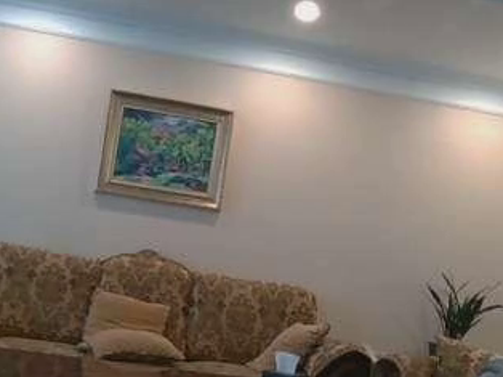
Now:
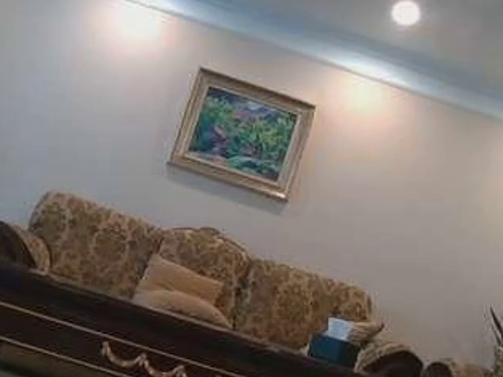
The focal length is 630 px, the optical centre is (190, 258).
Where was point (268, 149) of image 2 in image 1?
[193, 162]
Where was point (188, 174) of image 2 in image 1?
[117, 199]
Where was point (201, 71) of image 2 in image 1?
[113, 93]
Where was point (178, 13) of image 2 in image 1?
[81, 37]
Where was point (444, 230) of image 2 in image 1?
[374, 213]
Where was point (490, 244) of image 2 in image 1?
[419, 220]
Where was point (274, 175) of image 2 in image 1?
[203, 187]
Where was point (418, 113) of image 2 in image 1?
[333, 102]
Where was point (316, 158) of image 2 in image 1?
[241, 162]
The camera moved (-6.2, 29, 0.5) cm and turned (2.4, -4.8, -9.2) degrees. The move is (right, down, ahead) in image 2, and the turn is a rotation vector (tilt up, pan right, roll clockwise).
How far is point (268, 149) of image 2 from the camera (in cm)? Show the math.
In image 1: (193, 162)
Lens distortion: small
With the camera's turn undone = (193, 162) rotated by (-2.4, 4.8, 9.2) degrees = (259, 194)
Disparity in y = 194 - 149 = 45 px
Pixels from centre = 194 - 258 = -64 px
Depth = (focal length * move down - pixels from centre * move ahead) / disparity = (630 * 29 - (-64) * 0.5) / 45 = (18270 - (-32)) / 45 = 18302 / 45 = 406.7 cm
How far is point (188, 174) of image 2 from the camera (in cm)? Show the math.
In image 1: (117, 199)
Lens distortion: small
With the camera's turn undone = (117, 199) rotated by (-2.4, 4.8, 9.2) degrees = (178, 219)
Disparity in y = 219 - 174 = 45 px
Pixels from centre = 219 - 258 = -39 px
Depth = (focal length * move down - pixels from centre * move ahead) / disparity = (630 * 29 - (-39) * 0.5) / 45 = (18270 - (-19.5)) / 45 = 18289.5 / 45 = 406.4 cm
